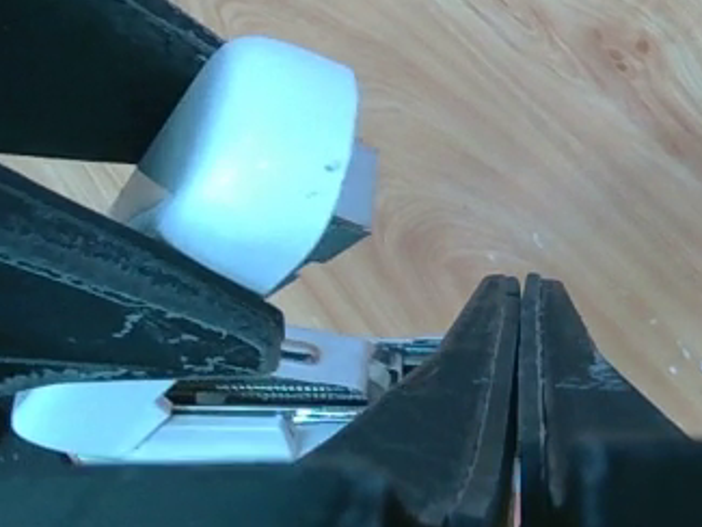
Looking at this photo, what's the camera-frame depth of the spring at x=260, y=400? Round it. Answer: 7 inches
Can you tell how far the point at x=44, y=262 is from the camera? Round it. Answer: 4 inches
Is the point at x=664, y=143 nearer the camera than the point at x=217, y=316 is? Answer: nope
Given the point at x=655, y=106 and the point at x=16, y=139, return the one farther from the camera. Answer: the point at x=655, y=106
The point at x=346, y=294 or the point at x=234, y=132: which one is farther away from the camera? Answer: the point at x=346, y=294
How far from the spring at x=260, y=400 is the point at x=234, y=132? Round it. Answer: 3 inches
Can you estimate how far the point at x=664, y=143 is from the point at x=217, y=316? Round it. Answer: 10 inches
